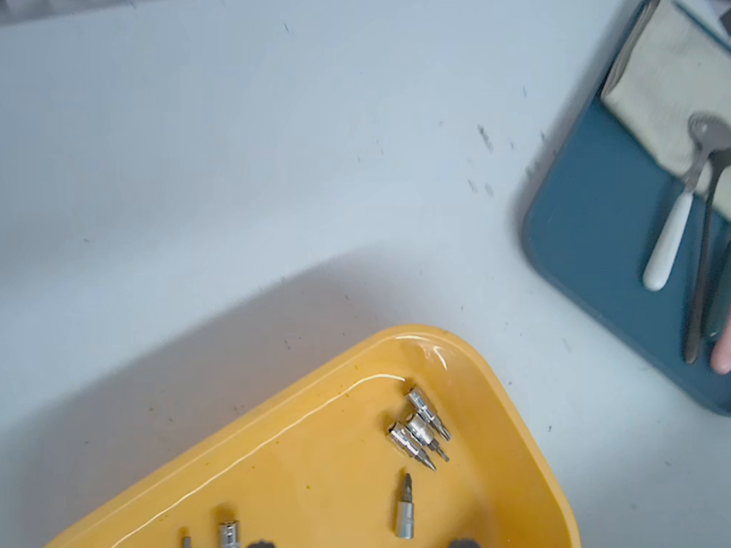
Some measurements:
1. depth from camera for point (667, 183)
It's 17.3 in away.
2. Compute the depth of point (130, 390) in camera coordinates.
10.5 in.
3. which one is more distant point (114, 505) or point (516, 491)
Probably point (516, 491).
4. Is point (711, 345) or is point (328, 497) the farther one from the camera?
I'd go with point (711, 345).
